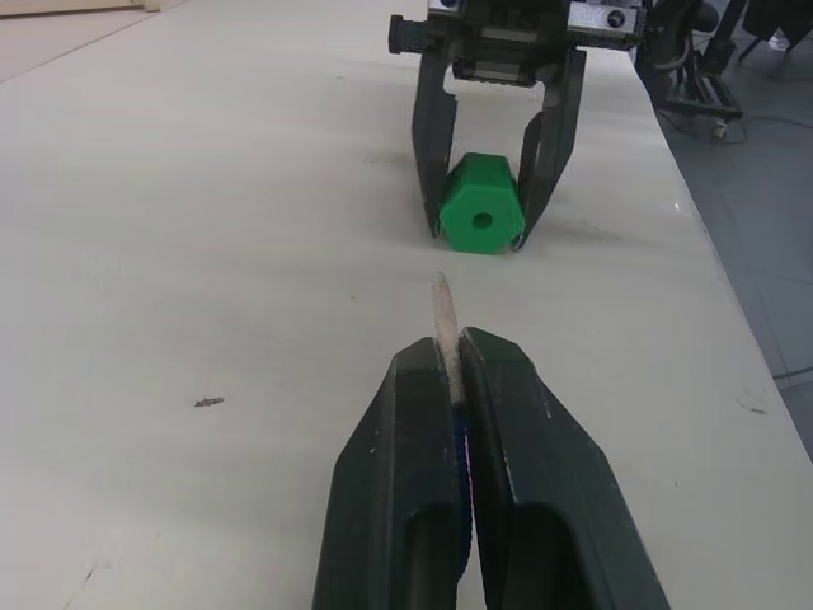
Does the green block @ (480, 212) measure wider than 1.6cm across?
Yes.
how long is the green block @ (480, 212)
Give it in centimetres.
4.0cm.
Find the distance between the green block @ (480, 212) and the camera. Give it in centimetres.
17.9cm.
